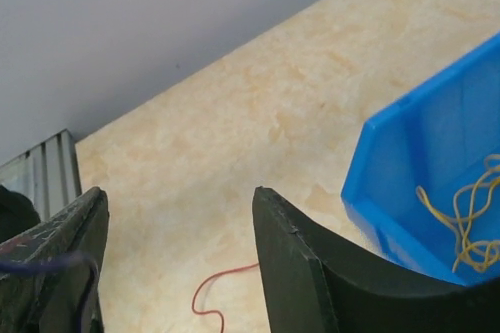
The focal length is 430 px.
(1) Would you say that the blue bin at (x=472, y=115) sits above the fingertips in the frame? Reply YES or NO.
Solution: YES
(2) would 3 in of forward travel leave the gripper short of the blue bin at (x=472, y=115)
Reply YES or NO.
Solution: YES
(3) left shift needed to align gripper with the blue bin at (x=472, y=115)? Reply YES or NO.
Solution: NO
